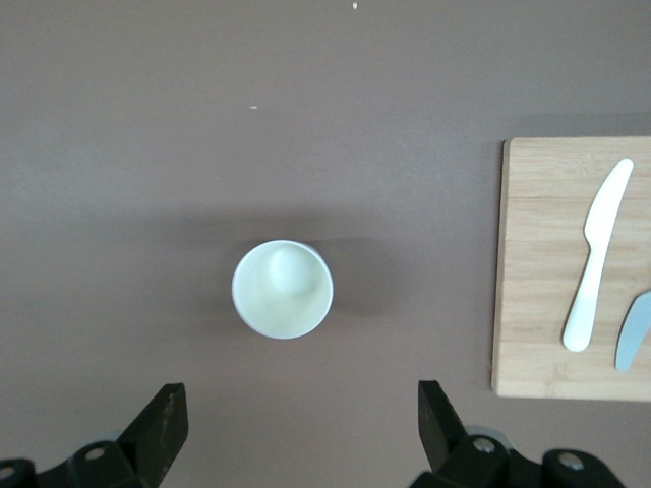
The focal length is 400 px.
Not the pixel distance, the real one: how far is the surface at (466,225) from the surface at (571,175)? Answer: ~96 millimeters
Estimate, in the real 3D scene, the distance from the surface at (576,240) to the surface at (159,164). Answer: ~387 millimeters
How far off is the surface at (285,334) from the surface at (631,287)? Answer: ~306 millimeters
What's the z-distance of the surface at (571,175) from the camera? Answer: ~338 millimeters
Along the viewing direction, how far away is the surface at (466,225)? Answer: ~363 millimeters
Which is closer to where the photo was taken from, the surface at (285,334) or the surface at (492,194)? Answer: the surface at (285,334)
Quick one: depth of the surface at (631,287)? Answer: ~345 millimeters
